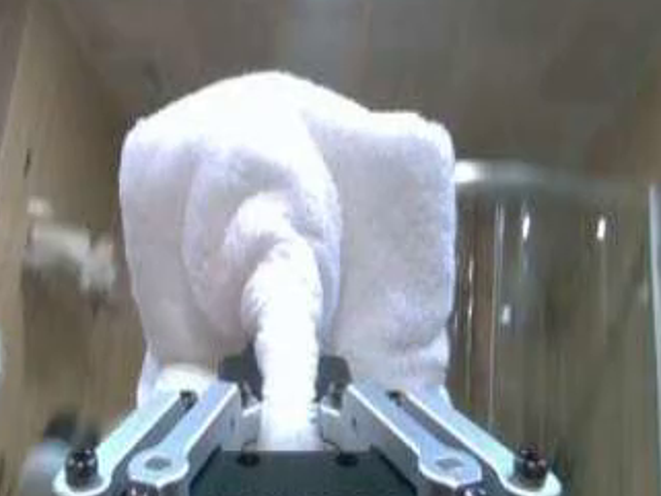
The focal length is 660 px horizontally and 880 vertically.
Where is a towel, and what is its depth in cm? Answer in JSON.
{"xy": [289, 239], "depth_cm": 18.7}
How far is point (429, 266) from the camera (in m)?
0.212
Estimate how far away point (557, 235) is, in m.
1.941
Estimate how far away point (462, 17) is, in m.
1.991
